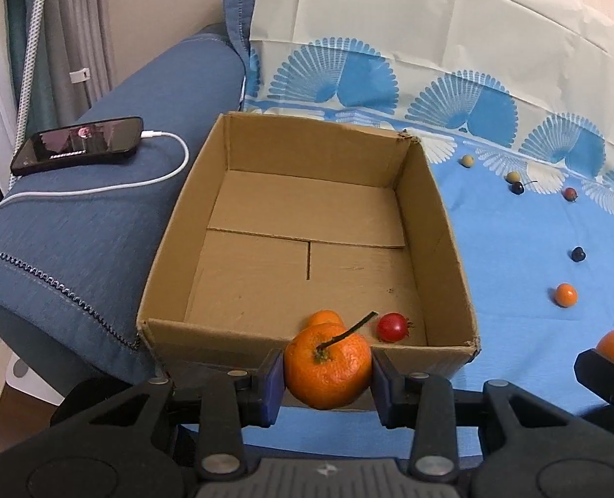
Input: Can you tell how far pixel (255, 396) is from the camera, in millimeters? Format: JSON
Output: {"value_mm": 93}
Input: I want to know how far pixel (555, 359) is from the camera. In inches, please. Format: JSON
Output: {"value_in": 15.7}
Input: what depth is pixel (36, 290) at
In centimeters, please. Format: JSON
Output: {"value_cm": 23.5}
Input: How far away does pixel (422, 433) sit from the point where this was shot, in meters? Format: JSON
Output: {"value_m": 0.068}
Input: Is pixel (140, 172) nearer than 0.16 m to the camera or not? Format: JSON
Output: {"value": false}
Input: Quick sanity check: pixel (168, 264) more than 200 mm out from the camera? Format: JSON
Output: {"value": true}
